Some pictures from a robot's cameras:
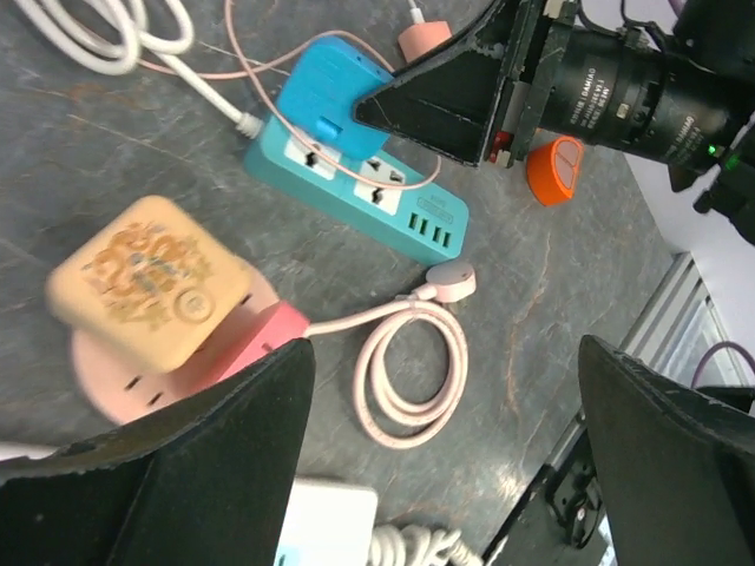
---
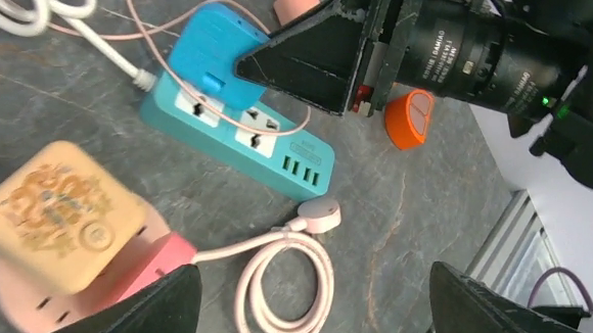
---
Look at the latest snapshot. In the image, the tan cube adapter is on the left.
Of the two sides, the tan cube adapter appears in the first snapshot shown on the left.
